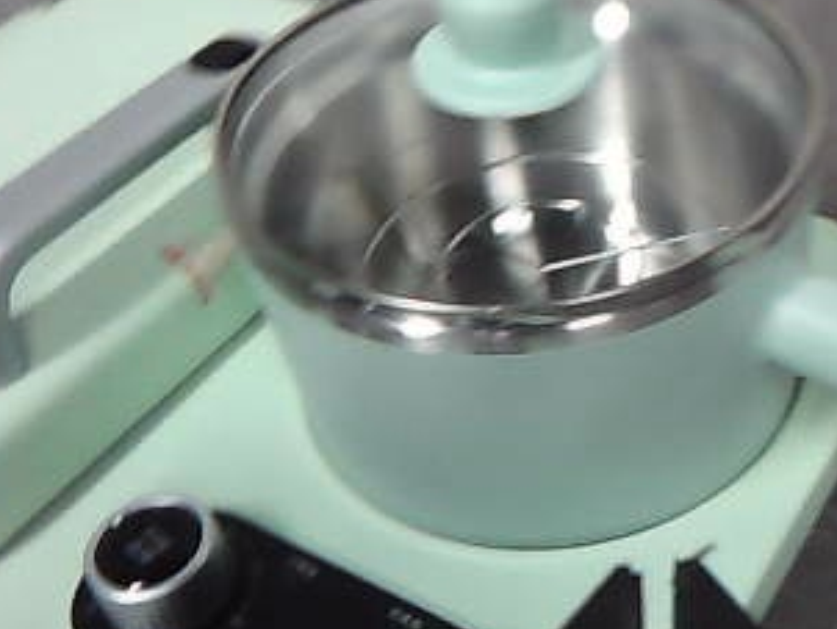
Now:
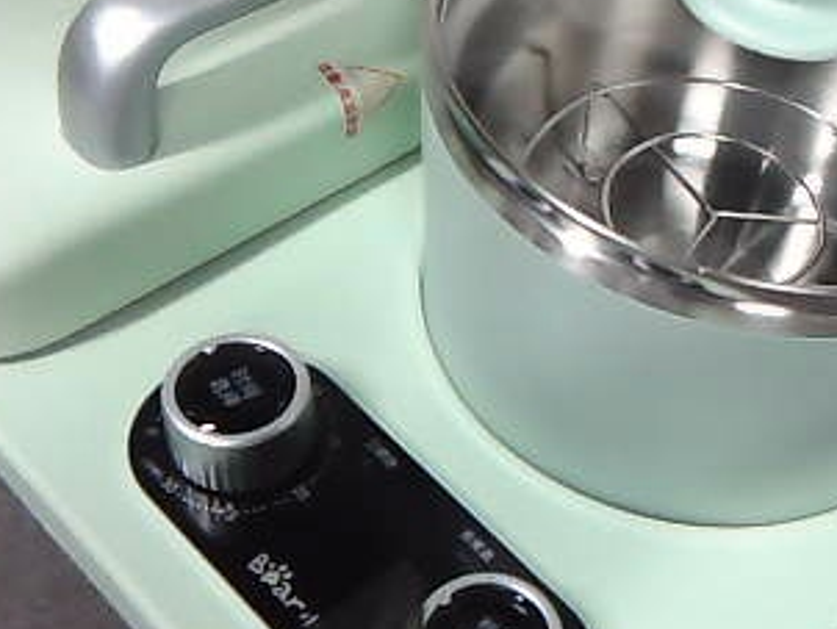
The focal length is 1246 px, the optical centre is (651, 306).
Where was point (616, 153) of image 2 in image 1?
[442, 246]
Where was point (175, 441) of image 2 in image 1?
[109, 610]
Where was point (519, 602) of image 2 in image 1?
out of view
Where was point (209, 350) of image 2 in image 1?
[116, 523]
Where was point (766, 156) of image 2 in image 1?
[575, 207]
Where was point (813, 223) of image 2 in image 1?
[639, 249]
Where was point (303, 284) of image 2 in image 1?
[200, 444]
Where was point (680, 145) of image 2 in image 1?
[497, 222]
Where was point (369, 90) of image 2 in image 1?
[212, 257]
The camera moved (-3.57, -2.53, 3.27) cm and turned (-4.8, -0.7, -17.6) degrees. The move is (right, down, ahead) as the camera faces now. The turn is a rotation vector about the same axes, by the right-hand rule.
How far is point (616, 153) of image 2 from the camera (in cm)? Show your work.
In image 1: (442, 246)
Lens distortion: small
Corrected for the turn = (442, 246) rotated by (4.8, 0.7, 17.6) degrees = (500, 84)
Parallax in x = 500 - 616 = -116 px
Pixels from centre = 500 - 651 = -151 px
Depth = (focal length * move right - pixels from centre * move ahead) / parallax = (1246 * (-3.57) - (-151) * 3.27) / (-116) = (-4448.22 - (-493.77)) / (-116) = -3954.45 / (-116) = 34.1 cm
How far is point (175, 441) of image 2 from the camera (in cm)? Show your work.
In image 1: (109, 610)
Lens distortion: small
Corrected for the turn = (109, 610) rotated by (4.8, 0.7, 17.6) degrees = (83, 330)
Parallax in y = 330 - 441 = -111 px
Pixels from centre = 330 - 306 = 24 px
Depth = (focal length * move down - pixels from centre * move ahead) / parallax = (1246 * (-2.53) - 24 * 3.27) / (-111) = (-3152.38 - 78.48) / (-111) = -3230.86 / (-111) = 29.1 cm
